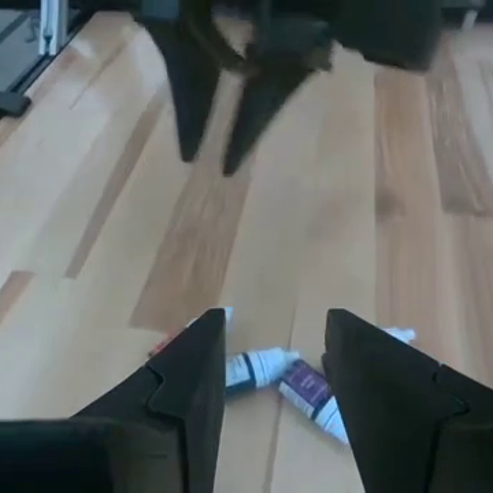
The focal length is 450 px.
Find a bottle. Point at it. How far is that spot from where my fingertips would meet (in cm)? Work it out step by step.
Where the fingertips would meet: at (277, 324), depth ≈ 10.9 cm
Bottle: at (255, 367), depth ≈ 21.2 cm
Ahead = object depth - fingertip depth = 21.2 - 10.9 = 10.3 cm
Right of the fingertips ≈ 0.0 cm
Down from the fingertips ≈ 3.8 cm
Total distance = √(ahead² + right² + down²) = √(10.3² + 0.0² + 3.8²) = 11.0 cm
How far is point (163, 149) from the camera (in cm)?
35.0
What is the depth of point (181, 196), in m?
0.314
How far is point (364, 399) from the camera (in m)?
0.082
